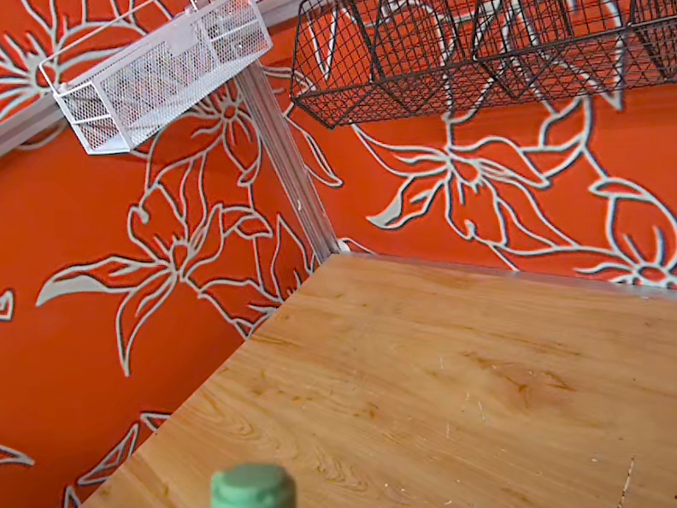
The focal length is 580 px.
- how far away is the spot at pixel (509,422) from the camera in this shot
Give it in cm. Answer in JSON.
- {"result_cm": 58.8}
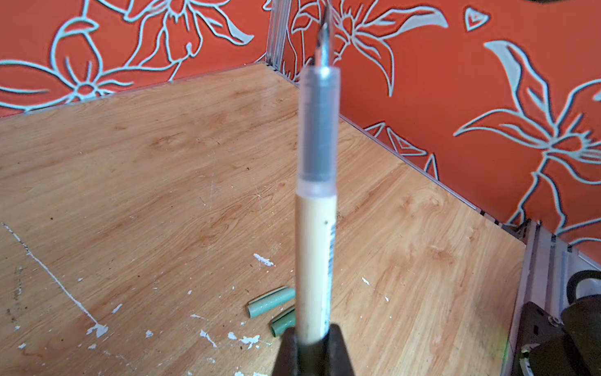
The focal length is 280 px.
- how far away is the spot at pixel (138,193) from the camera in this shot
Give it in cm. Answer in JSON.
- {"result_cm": 38.5}
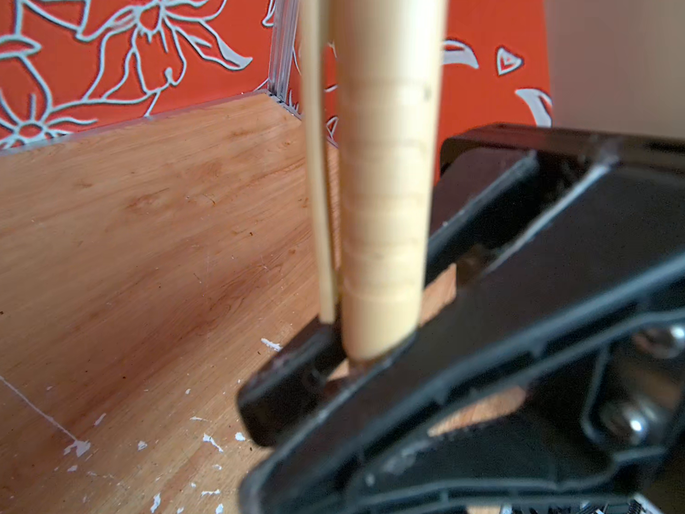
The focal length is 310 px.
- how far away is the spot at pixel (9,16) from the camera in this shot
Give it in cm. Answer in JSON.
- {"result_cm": 37.5}
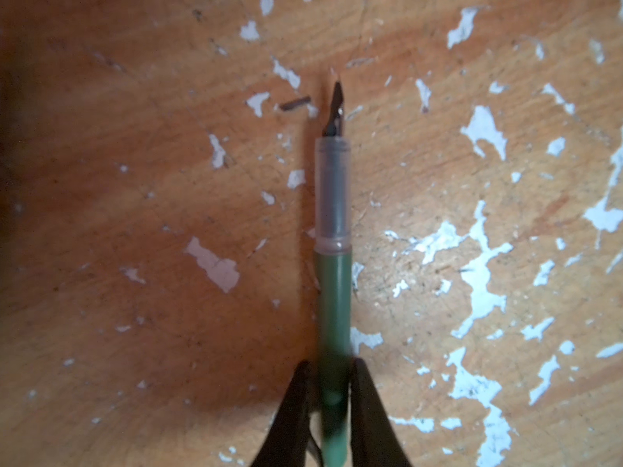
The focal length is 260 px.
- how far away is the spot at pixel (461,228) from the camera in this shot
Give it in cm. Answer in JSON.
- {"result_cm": 8.9}
